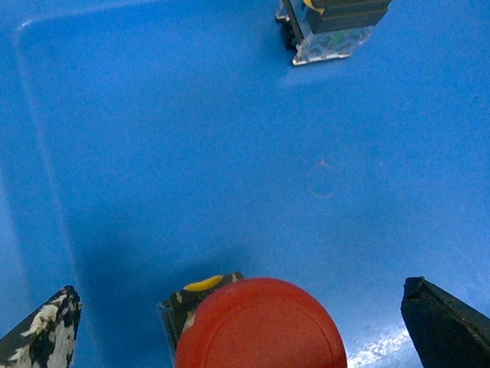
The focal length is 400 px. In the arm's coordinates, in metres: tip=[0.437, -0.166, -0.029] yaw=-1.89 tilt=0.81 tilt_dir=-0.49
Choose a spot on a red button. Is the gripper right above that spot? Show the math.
Red button: at (261, 357)
Going straight down, the gripper lands at: (245, 299)
Offset right in the picture ≈ 0.000 m
Offset up in the picture ≈ -0.012 m
Picture right, in the arm's axes = (cos(yaw), sin(yaw)) = (cos(-1.89), sin(-1.89)) = (-0.314, -0.949)
Picture up, in the arm's axes = (-sin(yaw), cos(yaw)) = (0.949, -0.314)
Move = offset right × picture right + offset up × picture up = 0.000 × (-0.314, -0.949) + (-0.012) × (0.949, -0.314) = (-0.011, 0.004) m
Goal = tip + move = (0.437, -0.166) + (-0.011, 0.004) = (0.426, -0.162) m
Distance to move = √((-0.011)² + 0.004²) = 0.012 m
Lined up (within 0.02 m)? 0.012 < 0.02, so yes
